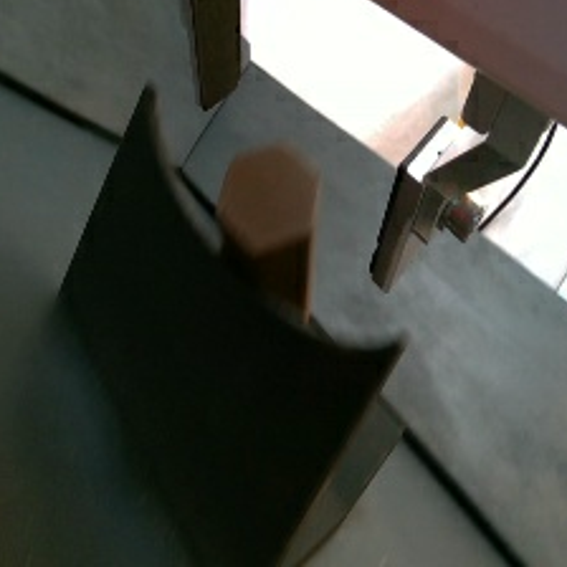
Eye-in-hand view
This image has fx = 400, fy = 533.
Any idea how far the peg at (277, 218) is from the fixture at (193, 337)?
a) 1.5 inches
b) 0.7 inches
c) 6.5 inches
d) 3.1 inches
=> a
Width of the peg at (277, 218) please.
a) 1.0 inches
b) 0.6 inches
=> a
